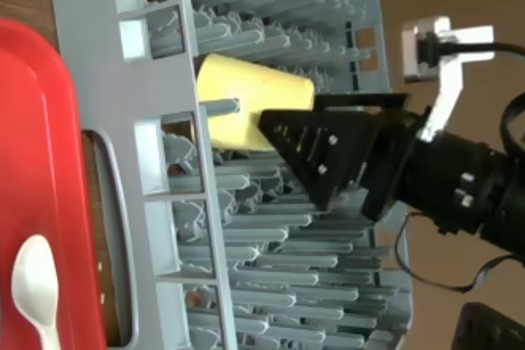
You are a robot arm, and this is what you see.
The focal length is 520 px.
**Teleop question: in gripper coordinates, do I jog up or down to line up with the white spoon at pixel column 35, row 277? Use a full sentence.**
In the gripper's frame, pointing straight at the white spoon at pixel column 35, row 277 requires the gripper to move down.

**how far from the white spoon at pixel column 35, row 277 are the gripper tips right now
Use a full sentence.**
The white spoon at pixel column 35, row 277 sits 234 mm from the gripper's fingertips.

